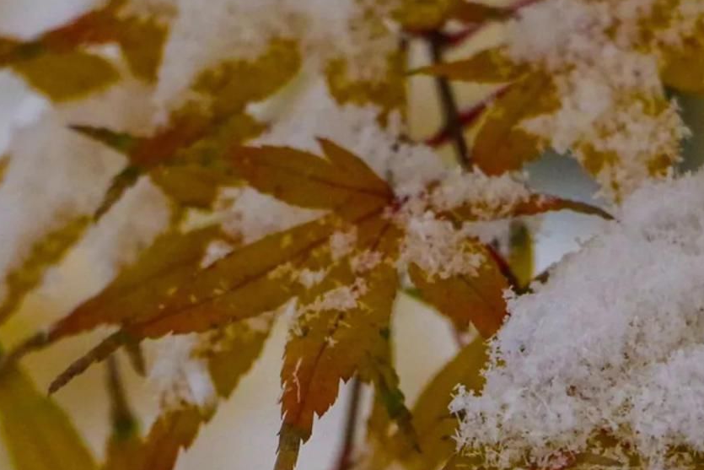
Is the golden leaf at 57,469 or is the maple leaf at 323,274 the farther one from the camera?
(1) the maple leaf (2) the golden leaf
(2) the golden leaf
